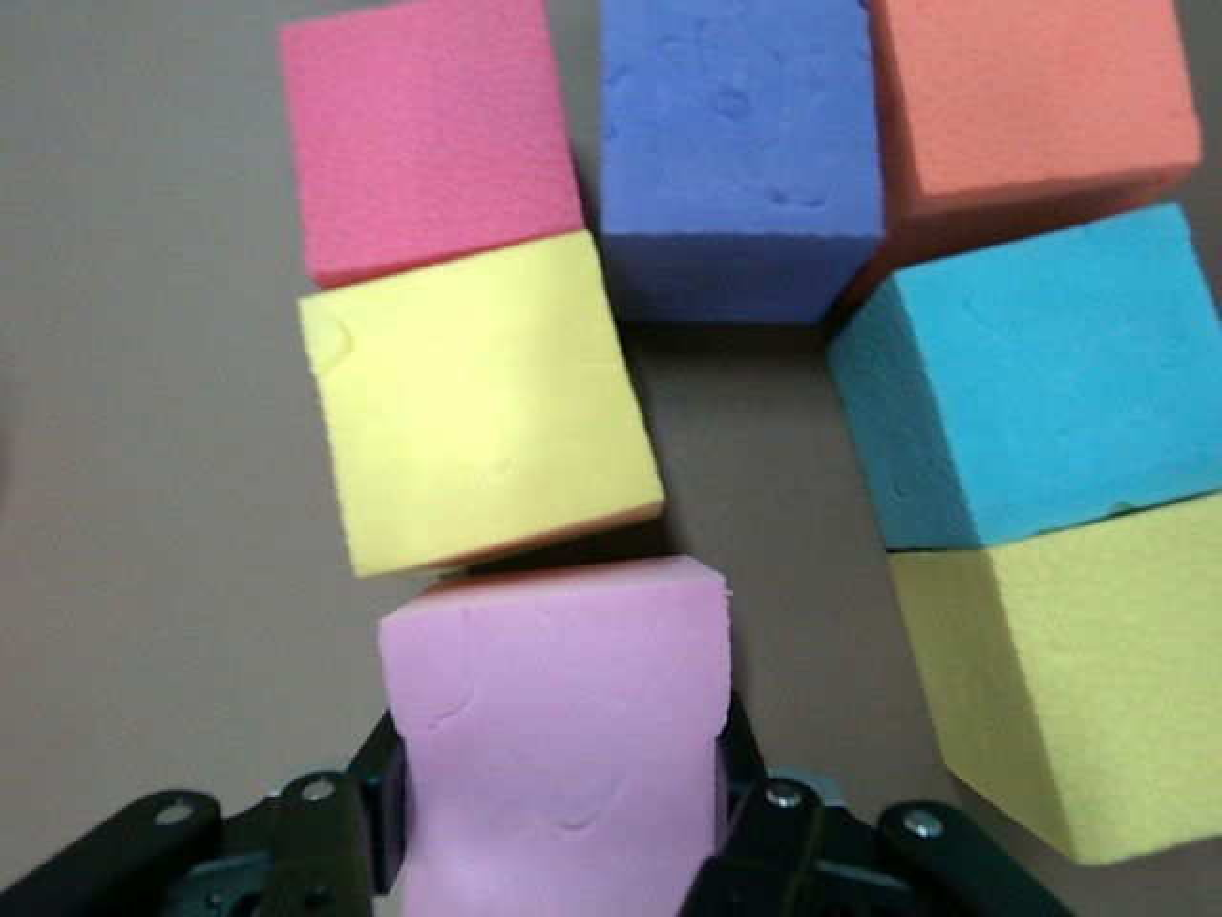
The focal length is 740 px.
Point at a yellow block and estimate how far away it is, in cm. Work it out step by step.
Position in the image: (485, 428)
Opposite edges: (330, 444), (625, 371)
Size in pixels = √((625 - 330)² + (444 - 371)²) = 304 px
True size ≈ 6.1 cm
Distance from the camera = focal length × true size / size in pixels = 740 × 6.1 / 304 = 14.8 cm
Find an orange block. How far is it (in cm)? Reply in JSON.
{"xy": [1037, 115], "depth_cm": 15.1}
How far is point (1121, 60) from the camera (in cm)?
15.2
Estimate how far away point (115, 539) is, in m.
0.210
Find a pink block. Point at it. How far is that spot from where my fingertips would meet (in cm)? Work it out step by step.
Where the fingertips would meet: pixel (570, 746), depth ≈ 16.4 cm
Pink block: pixel (426, 115), depth ≈ 15.8 cm
Forward = object depth - fingertip depth = 15.8 - 16.4 = -0.6 cm
Right of the fingertips ≈ -3.1 cm
Down from the fingertips ≈ -13.8 cm
Straight-line distance = √(forward² + right² + down²) = √((-0.6)² + (-3.1)² + (-13.8)²) = 14.2 cm
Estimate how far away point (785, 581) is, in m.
0.202
